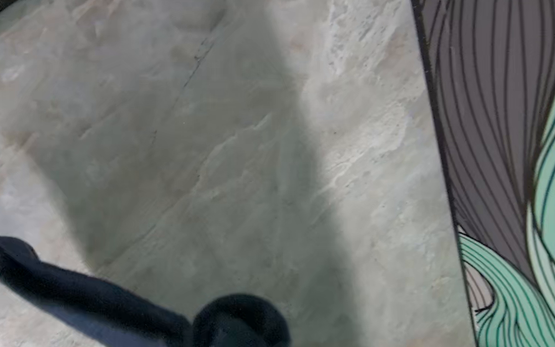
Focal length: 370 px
(1) I'm wondering how far the spot at [503, 343] is from the spot at [469, 52].
A) 7.4 in
B) 34.9 in
C) 16.1 in
D) 75.8 in
Solution: C
(2) Say how far the spot at [291, 82] is from the spot at [34, 322].
A) 4.3 in
B) 8.1 in
Solution: B
(3) Report the depth value at the spot at [291, 82].
A) 9.7 in
B) 5.9 in
C) 16.0 in
D) 26.4 in
Solution: A
(4) depth from camera for the spot at [503, 343]
A) 13.2 in
B) 22.0 in
C) 7.9 in
D) 4.7 in
Solution: B
(5) The spot at [34, 322] — depth?
A) 7.6 in
B) 10.9 in
C) 5.3 in
D) 15.6 in
Solution: A
(6) Need depth of the spot at [333, 285] from the camera.
A) 13.4 in
B) 6.8 in
Solution: A
(7) Estimate the distance that separates the spot at [333, 285] and the spot at [412, 284].
A) 4.5 in
B) 7.7 in
C) 13.2 in
Solution: A
